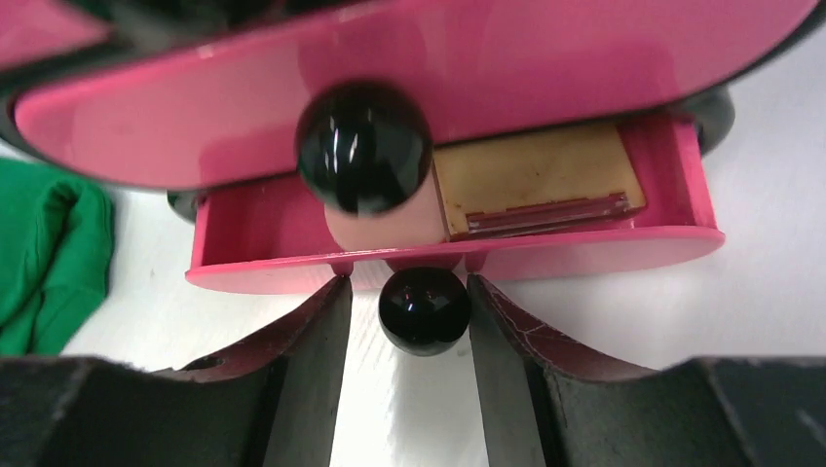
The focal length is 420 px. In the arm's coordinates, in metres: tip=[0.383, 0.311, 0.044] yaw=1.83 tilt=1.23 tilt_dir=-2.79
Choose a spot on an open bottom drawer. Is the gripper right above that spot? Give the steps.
Open bottom drawer: at (585, 255)
Going straight down, the gripper lands at: (406, 282)
Offset right in the picture ≈ 0.060 m
Offset up in the picture ≈ 0.003 m
Picture right, in the arm's axes = (cos(yaw), sin(yaw)) = (cos(1.83), sin(1.83)) = (-0.256, 0.967)
Picture up, in the arm's axes = (-sin(yaw), cos(yaw)) = (-0.967, -0.256)
Move = offset right × picture right + offset up × picture up = 0.060 × (-0.256, 0.967) + 0.003 × (-0.967, -0.256) = (-0.018, 0.057) m
Goal = tip + move = (0.383, 0.311) + (-0.018, 0.057) = (0.365, 0.368) m
Length of the move = √((-0.018)² + 0.057²) = 0.060 m
Lined up (within 0.02 m)? 0.060 ≥ 0.02, so no
